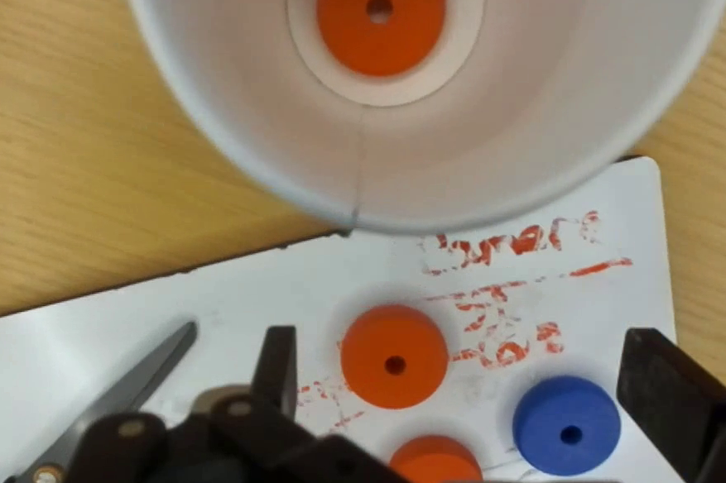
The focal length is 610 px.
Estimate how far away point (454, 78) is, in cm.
19.0
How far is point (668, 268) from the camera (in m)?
0.210
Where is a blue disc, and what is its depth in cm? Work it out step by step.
Pixel: (566, 411)
Edges: (512, 425), (621, 425)
Size in pixels = 621 - 512 = 109 px
Real size ~ 3.9 cm
Depth = focal length * real size / size in pixels = 610 * 3.9 / 109 = 21.8 cm
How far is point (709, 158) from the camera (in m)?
0.206
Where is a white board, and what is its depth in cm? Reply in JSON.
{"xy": [21, 385], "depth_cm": 22.4}
